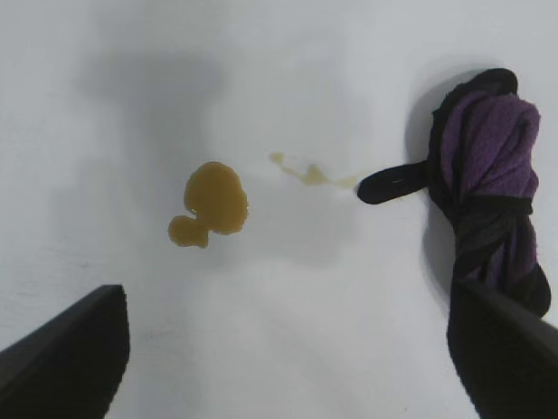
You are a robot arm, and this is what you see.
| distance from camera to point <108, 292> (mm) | 113 |
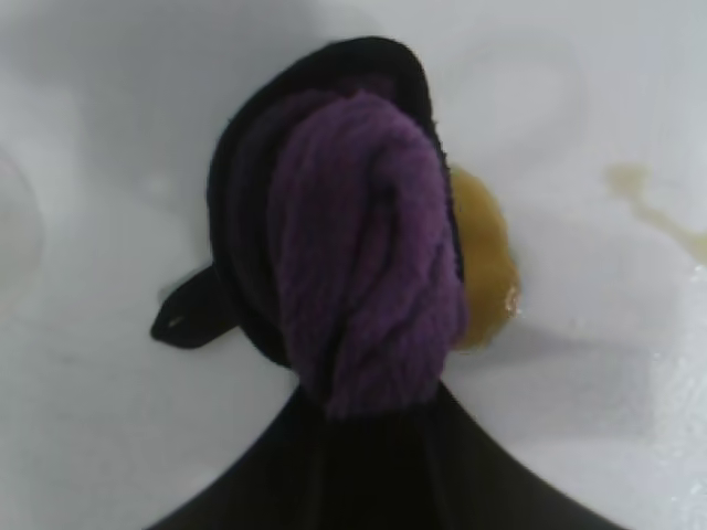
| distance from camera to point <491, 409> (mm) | 155 |
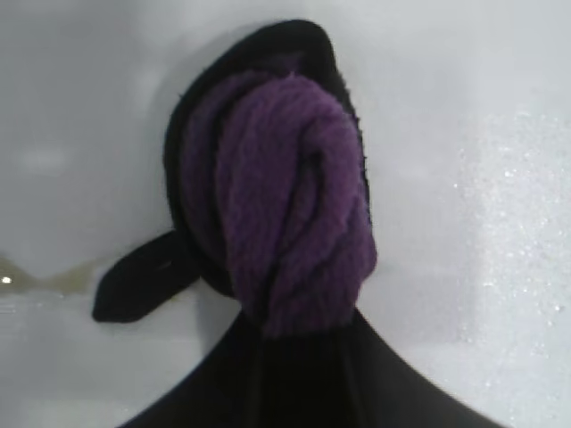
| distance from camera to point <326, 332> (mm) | 92 |
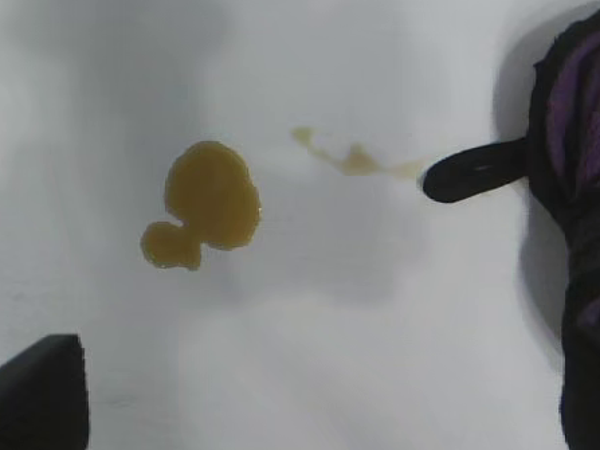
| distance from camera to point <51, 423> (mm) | 110 |
